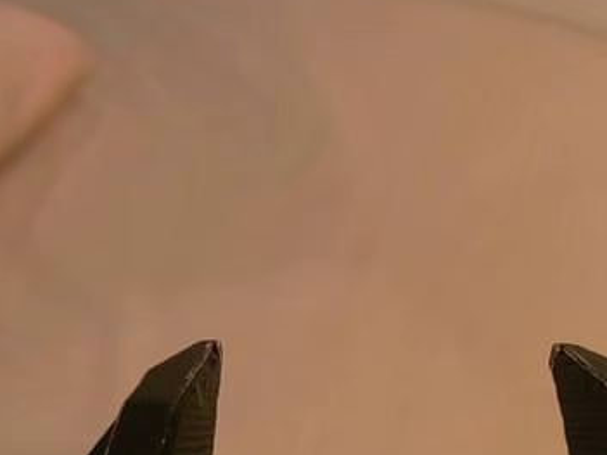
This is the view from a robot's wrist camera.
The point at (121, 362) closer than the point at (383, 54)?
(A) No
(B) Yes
B

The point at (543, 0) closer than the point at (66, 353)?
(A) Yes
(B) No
B

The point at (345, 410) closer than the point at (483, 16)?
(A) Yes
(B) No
A

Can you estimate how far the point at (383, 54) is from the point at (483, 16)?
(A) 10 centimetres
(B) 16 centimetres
B

